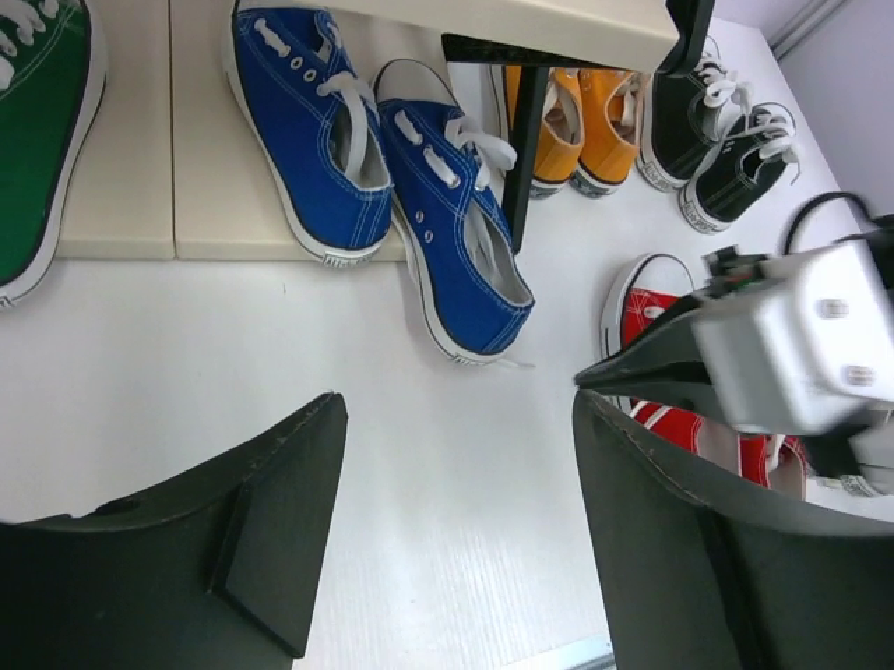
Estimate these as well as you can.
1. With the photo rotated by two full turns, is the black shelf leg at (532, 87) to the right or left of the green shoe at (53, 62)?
right
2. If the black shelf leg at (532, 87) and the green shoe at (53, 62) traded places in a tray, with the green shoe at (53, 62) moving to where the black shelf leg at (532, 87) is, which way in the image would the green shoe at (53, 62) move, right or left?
right
